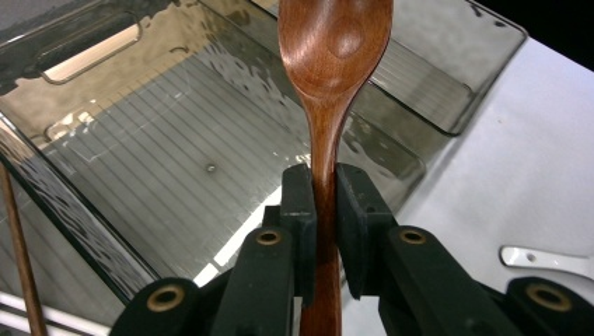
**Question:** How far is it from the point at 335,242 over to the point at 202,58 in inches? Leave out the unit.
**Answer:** 10.9

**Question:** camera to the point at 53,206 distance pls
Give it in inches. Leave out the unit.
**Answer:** 6.6

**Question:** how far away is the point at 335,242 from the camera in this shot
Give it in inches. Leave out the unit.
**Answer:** 3.6

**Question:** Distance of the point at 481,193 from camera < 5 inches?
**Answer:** No.

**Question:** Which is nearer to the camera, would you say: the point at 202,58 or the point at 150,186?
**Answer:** point at 150,186

